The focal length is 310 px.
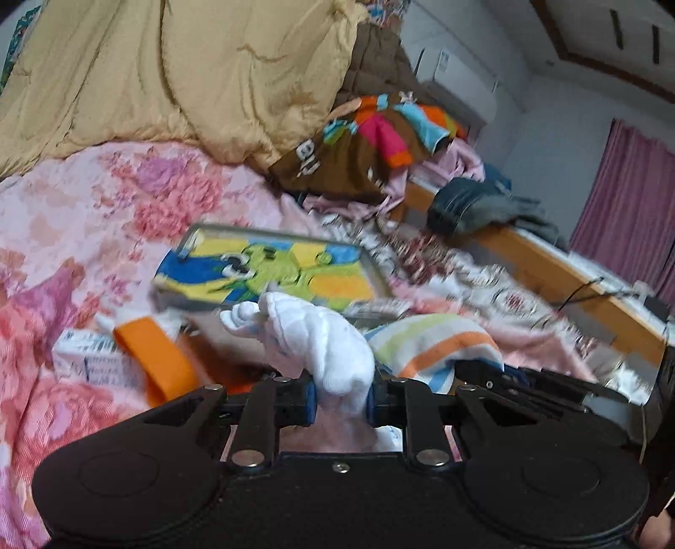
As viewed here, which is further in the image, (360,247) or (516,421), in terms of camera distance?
(360,247)

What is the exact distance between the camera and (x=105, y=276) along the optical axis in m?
0.365

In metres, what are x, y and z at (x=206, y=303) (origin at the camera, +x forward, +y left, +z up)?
(0.371, 0.169, -0.015)

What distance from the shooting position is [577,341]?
44.6cm

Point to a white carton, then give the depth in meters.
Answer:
[88,359], 0.222 meters

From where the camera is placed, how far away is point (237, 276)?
1.646ft

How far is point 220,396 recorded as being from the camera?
89 mm

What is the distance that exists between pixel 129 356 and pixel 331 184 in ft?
2.046

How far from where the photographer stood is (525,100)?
2.293m

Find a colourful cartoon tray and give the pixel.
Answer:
(270, 270)

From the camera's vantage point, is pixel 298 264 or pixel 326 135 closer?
pixel 298 264

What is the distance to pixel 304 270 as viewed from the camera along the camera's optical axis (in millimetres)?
571

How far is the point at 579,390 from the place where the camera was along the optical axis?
176 millimetres

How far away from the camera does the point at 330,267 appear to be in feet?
1.980

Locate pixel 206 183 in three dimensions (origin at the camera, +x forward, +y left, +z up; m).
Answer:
(0.700, 0.333, 0.265)

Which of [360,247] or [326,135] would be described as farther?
[326,135]

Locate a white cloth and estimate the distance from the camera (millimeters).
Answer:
(312, 338), 136 millimeters

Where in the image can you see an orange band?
[155, 359]

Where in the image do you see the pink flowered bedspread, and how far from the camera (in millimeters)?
(105, 202), 499 millimeters

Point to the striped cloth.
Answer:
[434, 342]

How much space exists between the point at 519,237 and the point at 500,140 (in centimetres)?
243.7

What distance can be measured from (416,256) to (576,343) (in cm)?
35.1

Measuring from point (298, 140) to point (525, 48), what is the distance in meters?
2.624
